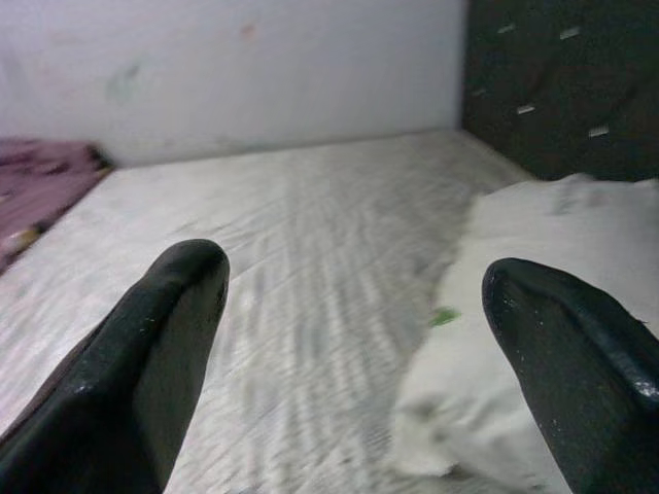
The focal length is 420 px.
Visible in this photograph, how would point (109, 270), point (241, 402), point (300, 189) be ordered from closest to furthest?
point (241, 402) → point (109, 270) → point (300, 189)

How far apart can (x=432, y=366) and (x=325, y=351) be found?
20.6 centimetres

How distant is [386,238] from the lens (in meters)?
0.894

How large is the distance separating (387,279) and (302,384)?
27.1 centimetres

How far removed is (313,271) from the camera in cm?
81.1

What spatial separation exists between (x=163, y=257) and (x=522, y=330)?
7.8 cm

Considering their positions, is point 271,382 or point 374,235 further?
point 374,235

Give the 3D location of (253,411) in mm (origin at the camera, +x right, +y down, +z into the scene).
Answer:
(-104, 215, 550)

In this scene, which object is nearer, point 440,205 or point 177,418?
point 177,418

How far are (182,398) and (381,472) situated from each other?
451mm

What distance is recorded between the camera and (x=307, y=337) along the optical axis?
660 mm

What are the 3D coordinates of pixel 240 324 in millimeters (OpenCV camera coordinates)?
(-154, 127, 697)

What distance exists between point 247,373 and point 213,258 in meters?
0.551

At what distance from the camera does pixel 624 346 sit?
63mm

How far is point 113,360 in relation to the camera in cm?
6.1

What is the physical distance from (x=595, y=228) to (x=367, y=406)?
1.243 feet

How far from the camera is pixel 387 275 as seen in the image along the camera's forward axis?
0.783 meters

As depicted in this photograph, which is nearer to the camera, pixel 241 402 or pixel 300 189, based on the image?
pixel 241 402

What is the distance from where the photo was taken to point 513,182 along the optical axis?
106.3 cm

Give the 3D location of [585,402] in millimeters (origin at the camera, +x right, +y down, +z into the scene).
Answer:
(41, 25, 68)

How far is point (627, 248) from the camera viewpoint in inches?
19.91

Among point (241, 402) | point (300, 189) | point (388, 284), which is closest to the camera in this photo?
point (241, 402)

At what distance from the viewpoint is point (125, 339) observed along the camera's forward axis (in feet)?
0.210
